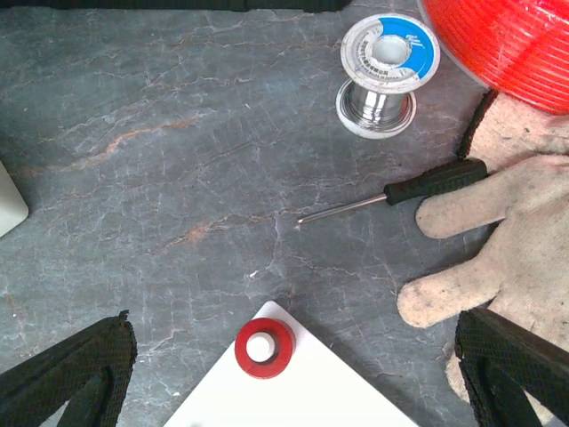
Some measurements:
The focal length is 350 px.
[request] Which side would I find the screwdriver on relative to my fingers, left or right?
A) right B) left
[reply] A
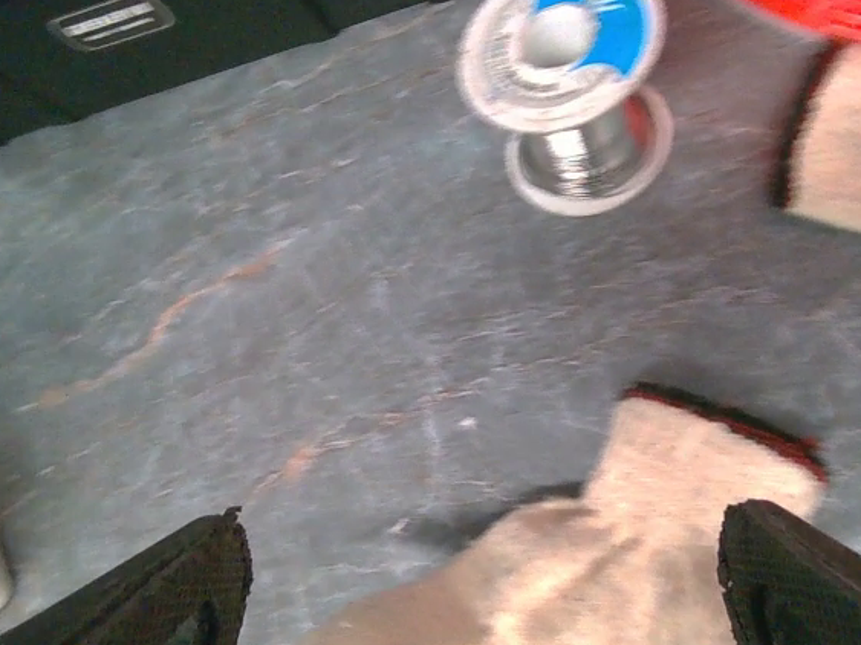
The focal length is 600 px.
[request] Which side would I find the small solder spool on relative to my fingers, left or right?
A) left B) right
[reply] B
